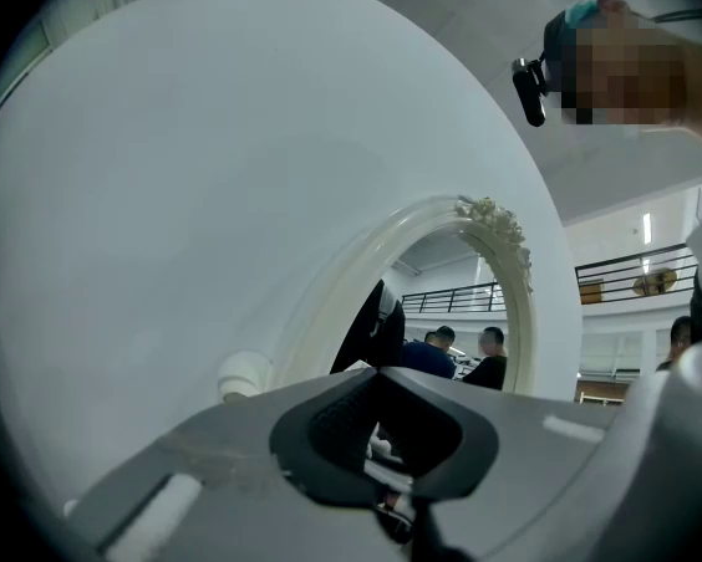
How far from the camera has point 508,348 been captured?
0.363 m

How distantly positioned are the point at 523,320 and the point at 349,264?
0.447 metres

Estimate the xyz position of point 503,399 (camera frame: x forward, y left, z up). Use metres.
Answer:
(0.054, -0.059, -0.049)

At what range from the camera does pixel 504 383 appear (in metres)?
0.342

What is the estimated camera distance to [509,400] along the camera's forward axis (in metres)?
0.052

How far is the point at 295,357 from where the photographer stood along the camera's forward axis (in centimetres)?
16.6

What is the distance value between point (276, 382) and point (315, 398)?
112mm

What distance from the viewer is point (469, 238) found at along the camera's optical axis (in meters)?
0.329

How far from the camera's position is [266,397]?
0.073 metres

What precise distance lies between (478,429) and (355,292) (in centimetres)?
15.4

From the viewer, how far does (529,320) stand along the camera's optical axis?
0.326m

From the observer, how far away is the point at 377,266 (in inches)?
7.88

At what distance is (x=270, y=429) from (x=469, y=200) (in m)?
0.368

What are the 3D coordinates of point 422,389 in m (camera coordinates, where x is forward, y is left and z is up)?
(0.075, -0.031, -0.050)

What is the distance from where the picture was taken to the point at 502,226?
11.58 inches

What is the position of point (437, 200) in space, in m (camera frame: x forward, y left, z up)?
(0.249, -0.128, 0.121)
